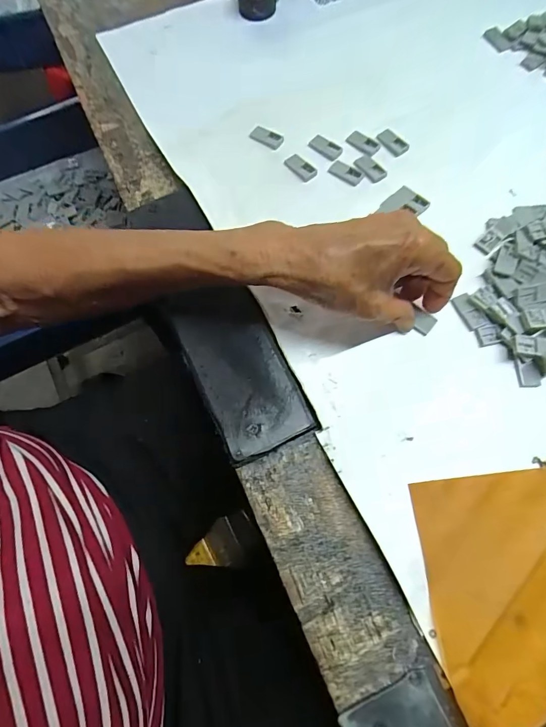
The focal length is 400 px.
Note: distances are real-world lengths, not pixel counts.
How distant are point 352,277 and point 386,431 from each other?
0.10 metres

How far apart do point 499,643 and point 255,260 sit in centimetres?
24.9

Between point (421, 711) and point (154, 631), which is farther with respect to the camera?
point (154, 631)

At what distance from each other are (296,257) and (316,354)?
81 millimetres

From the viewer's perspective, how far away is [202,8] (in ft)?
1.36

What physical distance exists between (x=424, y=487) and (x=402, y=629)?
7.9 cm

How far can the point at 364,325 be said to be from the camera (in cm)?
28.8

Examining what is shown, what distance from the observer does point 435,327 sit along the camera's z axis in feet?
0.93

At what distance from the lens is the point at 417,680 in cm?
21.5

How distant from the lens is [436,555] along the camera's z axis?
23.3cm

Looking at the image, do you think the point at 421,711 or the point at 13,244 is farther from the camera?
the point at 13,244

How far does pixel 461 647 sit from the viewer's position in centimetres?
21.7

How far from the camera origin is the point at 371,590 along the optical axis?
232mm

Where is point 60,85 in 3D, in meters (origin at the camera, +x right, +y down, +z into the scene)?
(-0.365, -0.476, 0.685)

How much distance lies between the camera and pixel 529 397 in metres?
0.27

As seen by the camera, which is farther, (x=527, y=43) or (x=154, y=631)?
(x=527, y=43)

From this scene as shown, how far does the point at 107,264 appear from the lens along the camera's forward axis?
0.764 ft

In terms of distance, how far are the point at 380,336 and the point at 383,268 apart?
2.89 inches

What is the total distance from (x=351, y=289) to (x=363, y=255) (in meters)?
0.02

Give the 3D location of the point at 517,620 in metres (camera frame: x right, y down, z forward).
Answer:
(0.137, 0.144, 0.223)

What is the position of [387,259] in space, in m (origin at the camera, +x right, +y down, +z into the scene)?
(0.063, -0.057, 0.220)

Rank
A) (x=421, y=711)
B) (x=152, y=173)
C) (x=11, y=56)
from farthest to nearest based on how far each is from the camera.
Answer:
(x=11, y=56)
(x=152, y=173)
(x=421, y=711)

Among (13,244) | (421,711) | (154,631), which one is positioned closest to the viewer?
(421,711)
